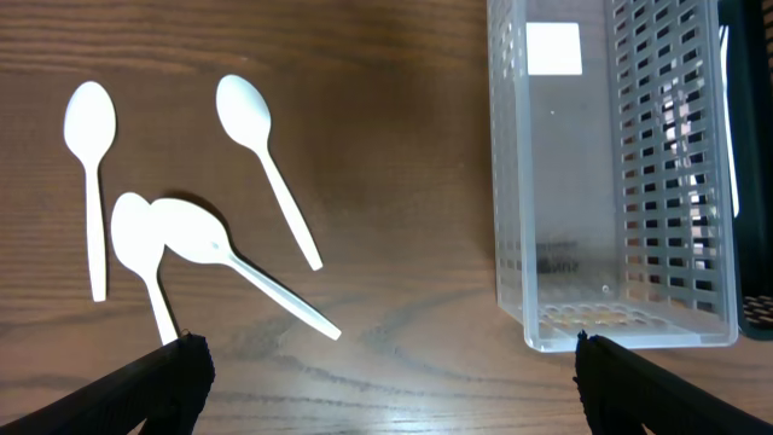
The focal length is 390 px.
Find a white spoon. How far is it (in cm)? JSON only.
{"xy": [89, 116], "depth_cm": 29.9}
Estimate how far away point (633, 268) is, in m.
0.305
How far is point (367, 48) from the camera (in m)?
0.317
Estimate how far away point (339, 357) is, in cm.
30.1
